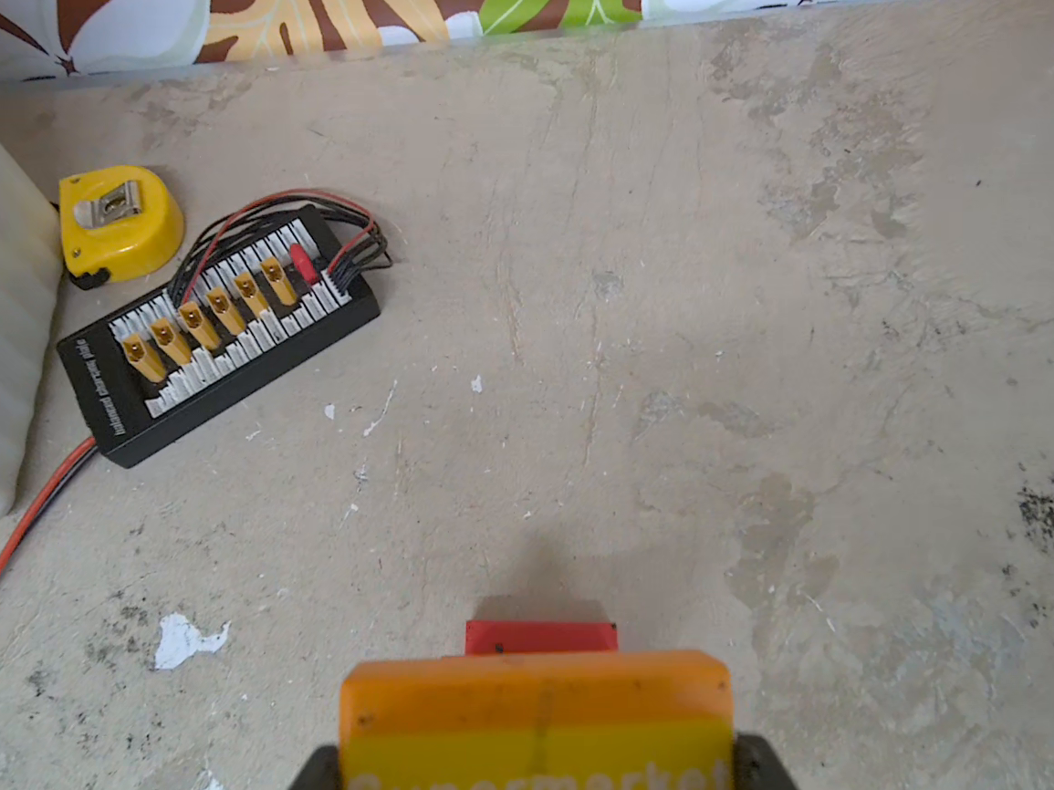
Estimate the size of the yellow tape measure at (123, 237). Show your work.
Actual span ~ 5.8 cm
Endpoints: (108, 168), (132, 278)
Span in pixels = sqrt((132 - 108)**2 + (278 - 168)**2) = 113 px
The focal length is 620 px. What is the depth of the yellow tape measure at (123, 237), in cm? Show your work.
Depth = focal length * actual span / span in pixels = 620 * 5.8 / 113 = 31.8 cm
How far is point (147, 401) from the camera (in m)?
0.284
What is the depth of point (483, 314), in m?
0.317
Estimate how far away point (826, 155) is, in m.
0.352
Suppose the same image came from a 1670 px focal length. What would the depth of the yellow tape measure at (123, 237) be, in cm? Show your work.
Depth = focal length * actual span / span in pixels = 1670 * 5.8 / 113 = 85.7 cm
